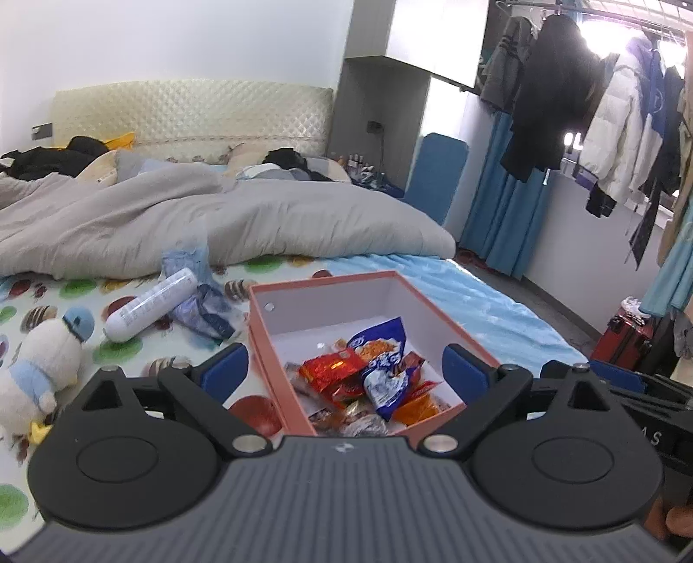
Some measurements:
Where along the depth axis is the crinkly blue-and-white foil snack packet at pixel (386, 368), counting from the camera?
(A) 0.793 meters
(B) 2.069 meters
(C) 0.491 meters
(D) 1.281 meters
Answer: C
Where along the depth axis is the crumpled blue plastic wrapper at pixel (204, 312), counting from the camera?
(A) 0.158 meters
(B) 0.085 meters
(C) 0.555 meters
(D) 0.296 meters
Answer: C
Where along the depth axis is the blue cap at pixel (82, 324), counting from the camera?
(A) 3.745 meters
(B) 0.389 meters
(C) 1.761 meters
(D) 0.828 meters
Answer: B
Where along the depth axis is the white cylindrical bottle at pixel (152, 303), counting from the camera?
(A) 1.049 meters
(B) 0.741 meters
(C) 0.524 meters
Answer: C
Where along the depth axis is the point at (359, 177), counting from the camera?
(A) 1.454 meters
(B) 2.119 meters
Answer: B
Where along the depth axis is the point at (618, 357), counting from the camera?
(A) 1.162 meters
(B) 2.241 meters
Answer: A
